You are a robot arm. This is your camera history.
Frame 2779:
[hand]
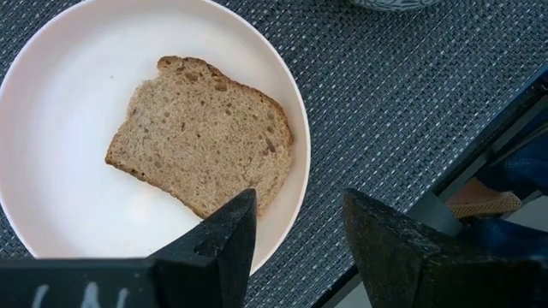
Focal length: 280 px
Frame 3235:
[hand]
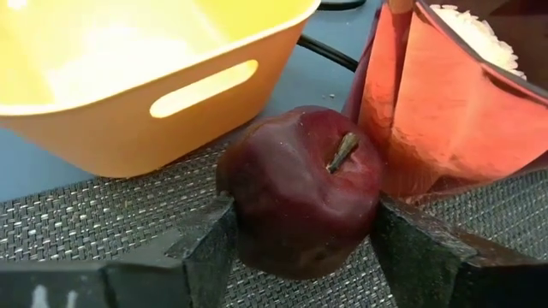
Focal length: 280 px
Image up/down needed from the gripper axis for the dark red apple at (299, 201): up
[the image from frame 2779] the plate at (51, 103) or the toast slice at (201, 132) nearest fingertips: the toast slice
